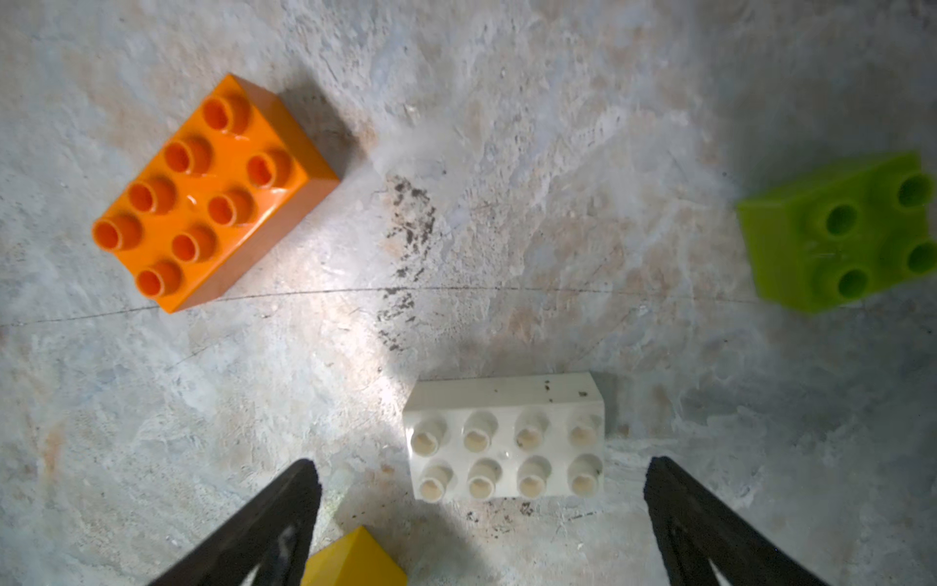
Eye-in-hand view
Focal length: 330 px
### To get the lone lime square brick located at (841, 233) onto the white oblong brick located at (506, 441), is the required image direction down or up?
(A) up
(B) down
B

### So in this shot, is the white oblong brick located at (506, 441) right or left of the lone lime square brick located at (841, 233)?
(A) left
(B) right
A

